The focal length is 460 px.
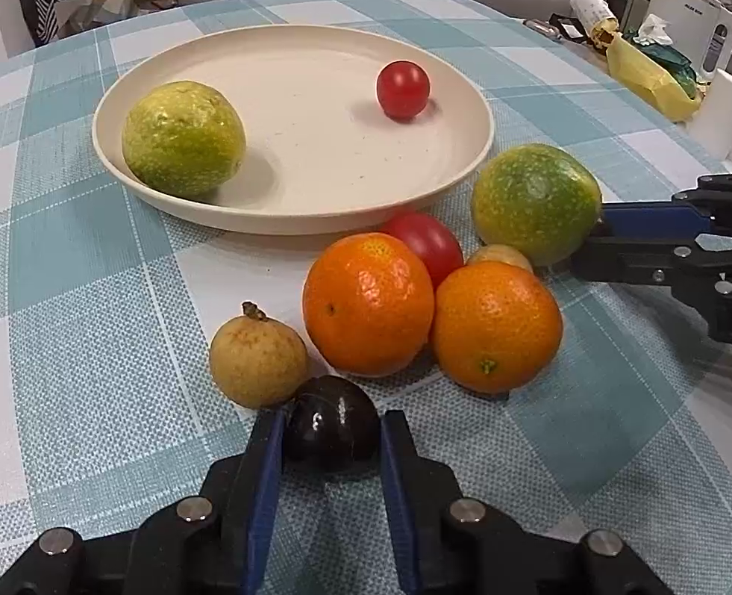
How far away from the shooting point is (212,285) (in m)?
0.160

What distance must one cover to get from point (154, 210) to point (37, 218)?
0.203 ft

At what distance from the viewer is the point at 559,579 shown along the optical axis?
0.210 feet

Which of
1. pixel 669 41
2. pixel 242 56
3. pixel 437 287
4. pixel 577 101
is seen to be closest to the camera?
pixel 437 287

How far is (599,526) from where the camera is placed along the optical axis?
0.119 meters

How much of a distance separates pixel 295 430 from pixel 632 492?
0.378 ft

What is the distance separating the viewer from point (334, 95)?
0.813ft

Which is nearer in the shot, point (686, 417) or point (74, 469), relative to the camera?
point (74, 469)

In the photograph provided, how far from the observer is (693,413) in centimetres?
14.9

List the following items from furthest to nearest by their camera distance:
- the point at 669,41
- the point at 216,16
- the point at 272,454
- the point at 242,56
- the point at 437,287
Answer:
the point at 669,41 → the point at 216,16 → the point at 242,56 → the point at 437,287 → the point at 272,454

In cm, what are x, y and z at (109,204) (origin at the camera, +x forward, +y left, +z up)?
(18.1, 11.5, 4.2)

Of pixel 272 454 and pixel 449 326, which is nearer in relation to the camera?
pixel 272 454

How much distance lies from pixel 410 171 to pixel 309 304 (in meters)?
0.109

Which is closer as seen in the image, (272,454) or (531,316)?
(272,454)

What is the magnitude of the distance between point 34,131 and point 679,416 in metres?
0.369

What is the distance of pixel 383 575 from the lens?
107 mm

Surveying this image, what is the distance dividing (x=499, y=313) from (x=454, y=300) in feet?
0.043

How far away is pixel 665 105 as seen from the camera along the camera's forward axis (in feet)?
1.721

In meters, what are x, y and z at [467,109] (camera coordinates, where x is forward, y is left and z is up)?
(0.226, -0.055, 0.100)

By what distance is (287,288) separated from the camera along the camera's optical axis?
0.164 m

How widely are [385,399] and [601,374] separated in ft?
0.277

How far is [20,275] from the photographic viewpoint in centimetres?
15.1

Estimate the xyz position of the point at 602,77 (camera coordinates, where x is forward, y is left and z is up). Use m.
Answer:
(0.365, -0.233, 0.212)
